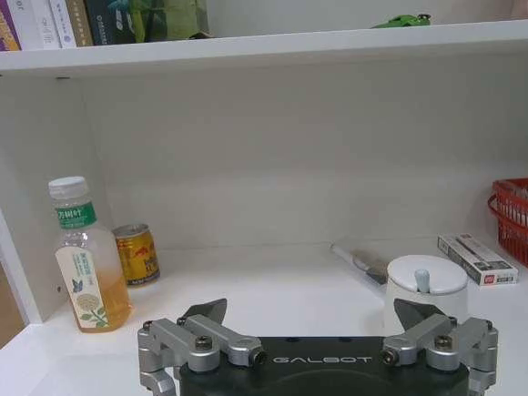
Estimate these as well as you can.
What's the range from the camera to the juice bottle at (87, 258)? It's roughly 439 mm from the lens.
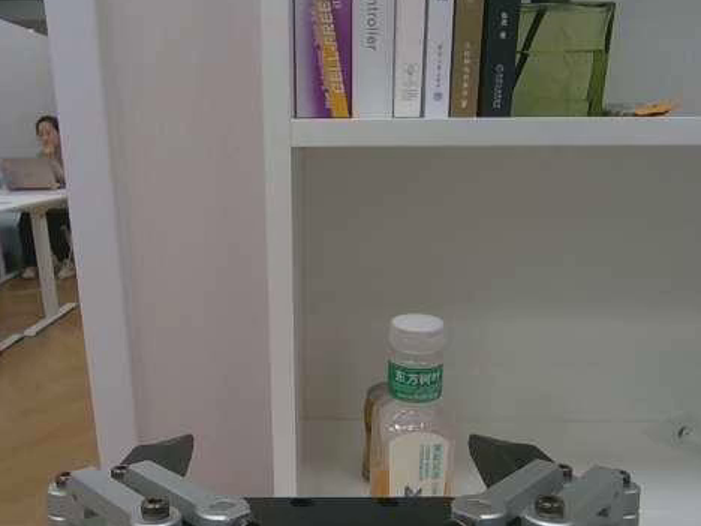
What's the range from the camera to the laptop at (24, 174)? It's roughly 3864 mm from the lens.
